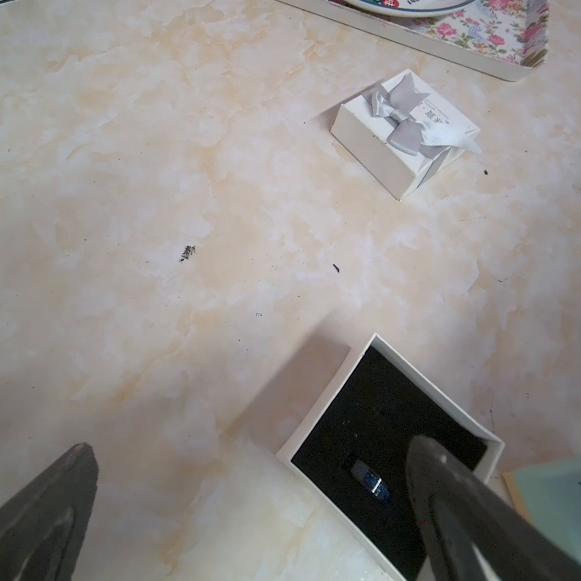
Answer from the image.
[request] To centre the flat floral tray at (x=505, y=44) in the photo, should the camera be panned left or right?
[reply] Right
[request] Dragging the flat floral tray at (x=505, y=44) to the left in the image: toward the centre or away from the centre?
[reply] Toward the centre
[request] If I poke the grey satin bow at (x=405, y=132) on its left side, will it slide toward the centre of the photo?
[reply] No
